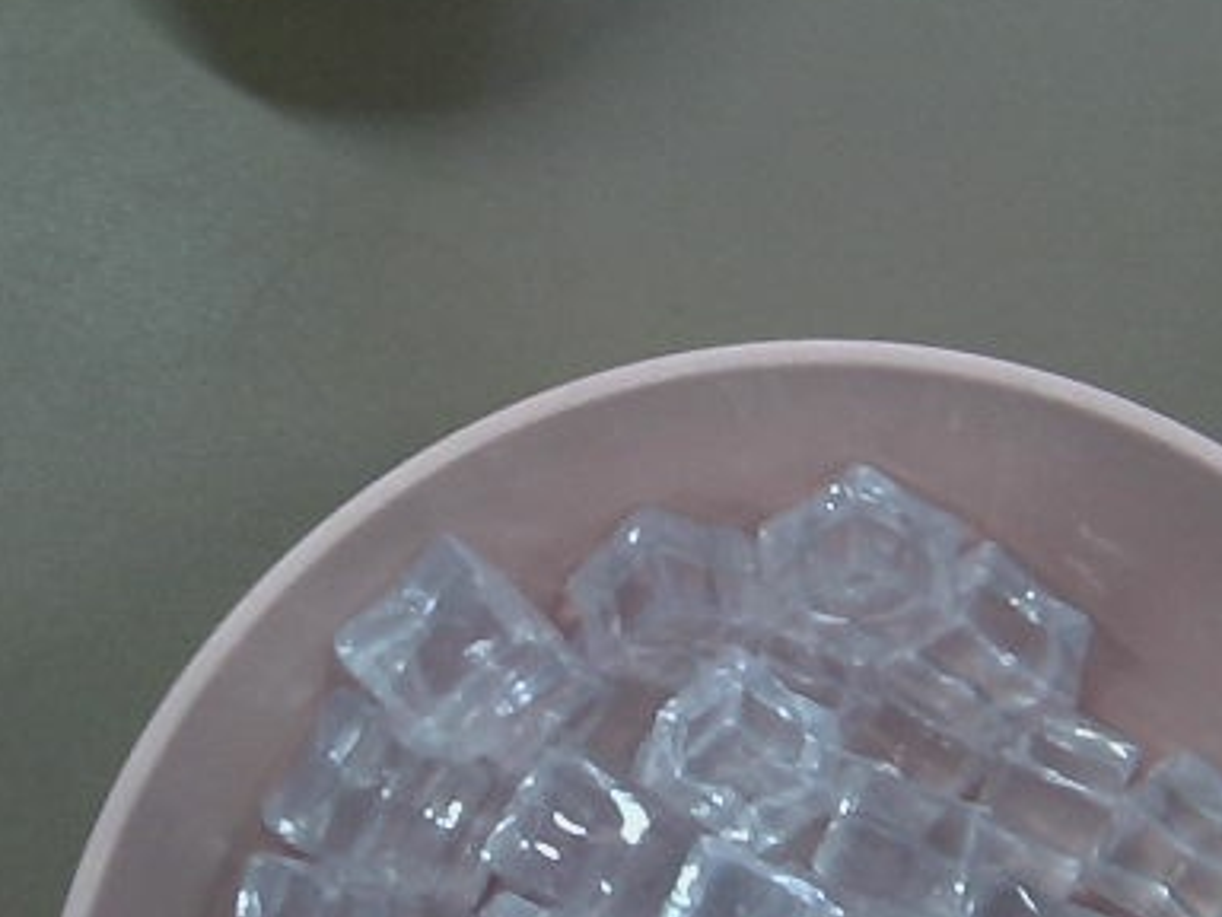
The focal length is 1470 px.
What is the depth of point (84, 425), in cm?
29.5
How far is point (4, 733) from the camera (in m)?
0.28
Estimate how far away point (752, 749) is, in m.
0.23
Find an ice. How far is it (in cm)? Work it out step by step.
Position in the image: (469, 670)
Opposite edges: (398, 732), (531, 609)
Size in the image = sqrt((531 - 398)^2 + (732 - 609)^2) = 181 px
Real size ≈ 2.7 cm
Depth = focal length * real size / size in the image = 1470 * 2.7 / 181 = 21.9 cm
